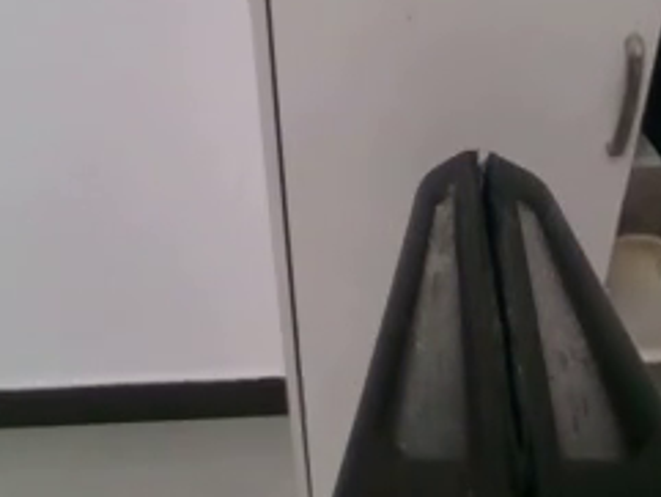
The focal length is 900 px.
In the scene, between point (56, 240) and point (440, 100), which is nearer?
point (440, 100)

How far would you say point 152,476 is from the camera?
3.529 ft

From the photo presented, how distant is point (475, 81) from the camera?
1.717ft

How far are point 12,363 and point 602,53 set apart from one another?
79.7 centimetres

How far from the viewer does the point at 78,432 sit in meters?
1.12

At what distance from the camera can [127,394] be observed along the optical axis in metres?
1.09

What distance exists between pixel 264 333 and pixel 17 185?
0.31 metres

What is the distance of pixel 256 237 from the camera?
37.10 inches

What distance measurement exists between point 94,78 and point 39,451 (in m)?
0.50

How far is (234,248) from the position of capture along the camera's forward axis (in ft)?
3.14

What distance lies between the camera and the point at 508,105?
536 mm

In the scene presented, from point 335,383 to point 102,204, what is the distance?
13.65 inches

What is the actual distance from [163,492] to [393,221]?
606 mm

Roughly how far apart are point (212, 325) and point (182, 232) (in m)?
0.14

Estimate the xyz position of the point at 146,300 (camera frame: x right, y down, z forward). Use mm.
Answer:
(-199, 56, 1005)

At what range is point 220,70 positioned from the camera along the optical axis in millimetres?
813

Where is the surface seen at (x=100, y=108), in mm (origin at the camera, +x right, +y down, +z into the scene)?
(-209, -128, 838)

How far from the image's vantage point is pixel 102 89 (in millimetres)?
825

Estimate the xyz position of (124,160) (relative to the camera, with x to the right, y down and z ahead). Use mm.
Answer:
(-195, -85, 878)
